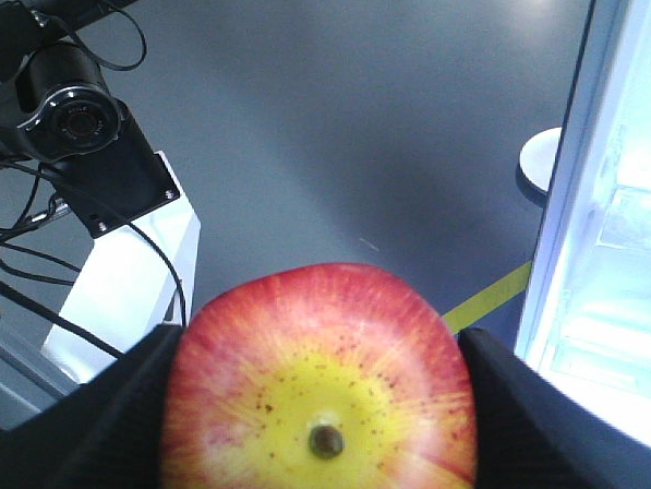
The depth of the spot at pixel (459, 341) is 11 centimeters.
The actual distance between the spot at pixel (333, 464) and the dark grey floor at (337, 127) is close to 175 centimeters.
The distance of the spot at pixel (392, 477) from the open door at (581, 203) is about 48 centimeters.
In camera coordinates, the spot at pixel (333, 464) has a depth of 9 centimeters.
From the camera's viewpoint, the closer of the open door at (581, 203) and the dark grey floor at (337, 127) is the open door.
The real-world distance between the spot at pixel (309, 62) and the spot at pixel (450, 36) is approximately 55 centimeters.
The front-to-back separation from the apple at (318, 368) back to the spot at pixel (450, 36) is 196 centimeters.
